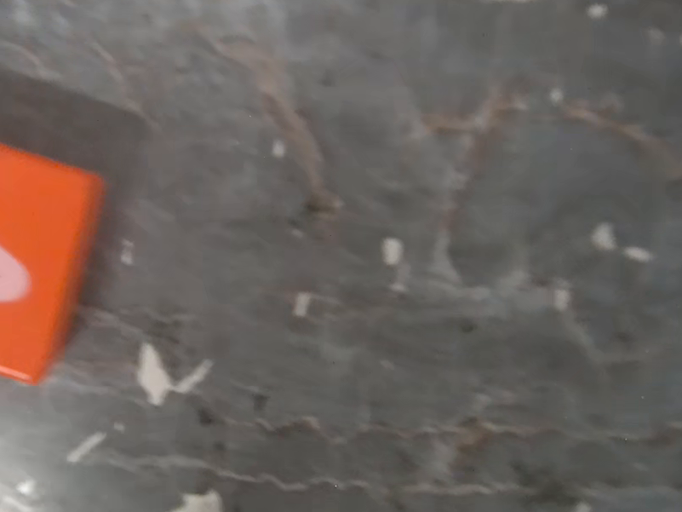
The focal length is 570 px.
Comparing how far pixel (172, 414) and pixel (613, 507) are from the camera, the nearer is pixel (172, 414).
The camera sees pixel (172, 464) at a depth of 9.1 cm.
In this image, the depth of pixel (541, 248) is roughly 10.4 cm.
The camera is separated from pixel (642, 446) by 11.2 cm.
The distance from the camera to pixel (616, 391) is 11.0 cm.
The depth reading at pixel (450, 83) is 9.7 cm.
